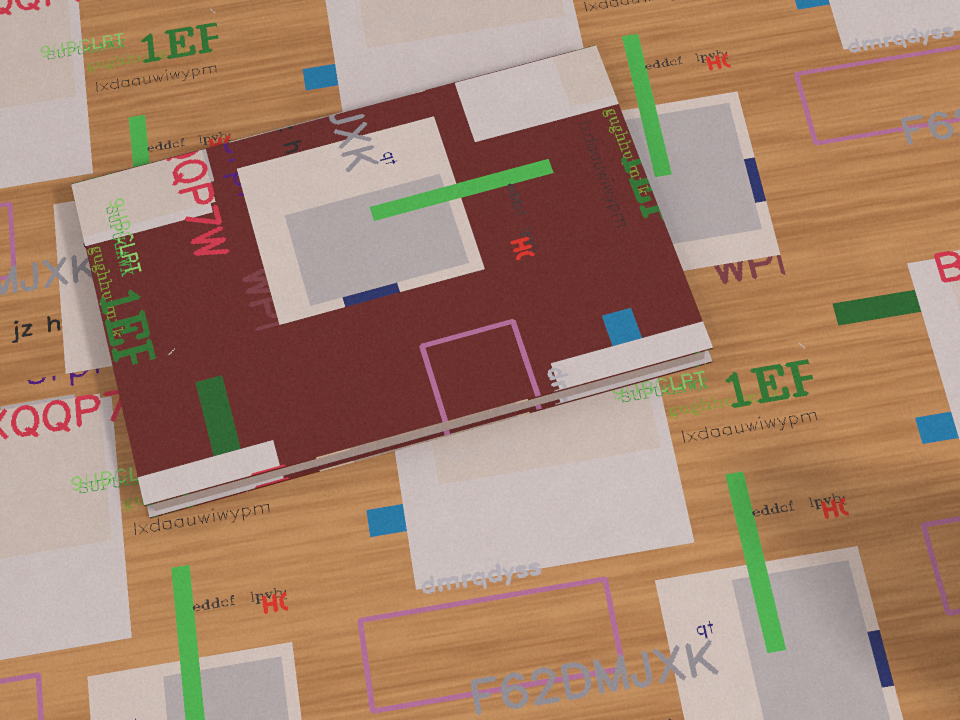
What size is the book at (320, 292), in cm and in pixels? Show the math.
Physical size ≈ 17.6 cm
Edges: (109, 351), (655, 200)
Size in the image = √((655 - 109)² + (351 - 200)²) = 566 px
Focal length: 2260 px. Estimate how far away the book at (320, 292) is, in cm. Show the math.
Distance = focal length · physical size / size in the image = 2260 · 17.6 / 566 = 70.3 cm
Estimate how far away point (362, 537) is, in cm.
66.8
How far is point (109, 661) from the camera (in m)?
0.65
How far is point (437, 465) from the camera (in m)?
0.68
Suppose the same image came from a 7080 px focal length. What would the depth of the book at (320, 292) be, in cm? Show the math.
Distance = focal length · physical size / size in the image = 7080 · 17.6 / 566 = 220.2 cm
